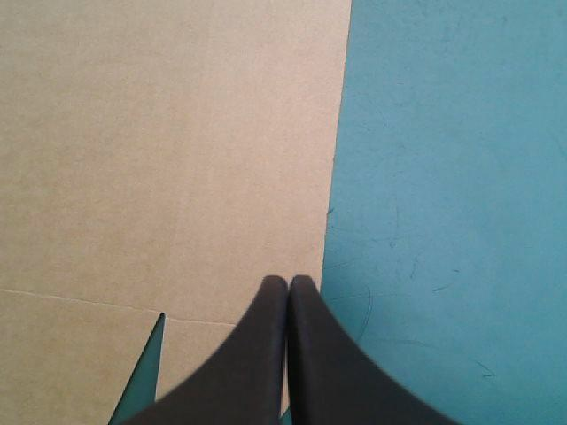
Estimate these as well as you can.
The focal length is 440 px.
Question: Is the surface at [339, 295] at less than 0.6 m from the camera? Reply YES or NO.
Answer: YES.

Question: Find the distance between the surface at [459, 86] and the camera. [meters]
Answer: Around 0.302 m.

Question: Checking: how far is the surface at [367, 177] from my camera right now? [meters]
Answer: Around 0.296 m.

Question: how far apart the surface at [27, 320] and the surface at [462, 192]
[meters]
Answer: Around 0.298 m.

